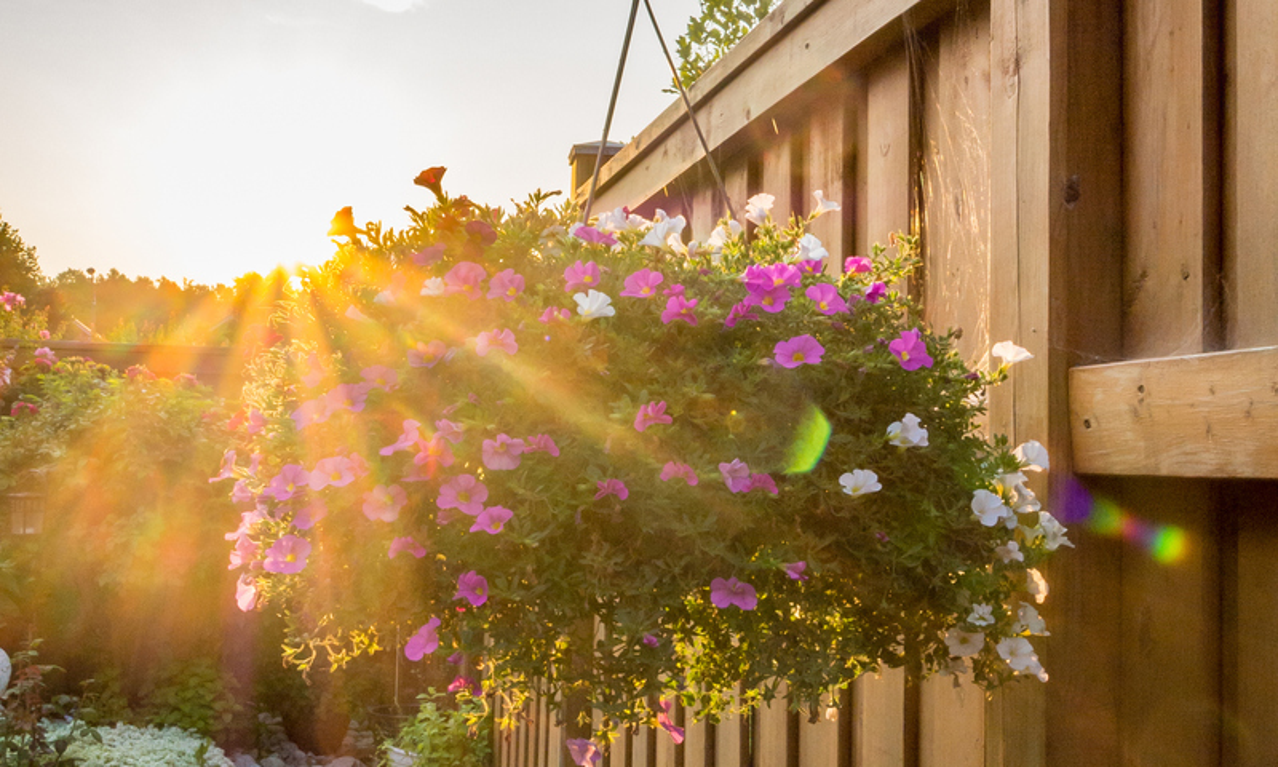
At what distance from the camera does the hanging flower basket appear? around 0.940 m
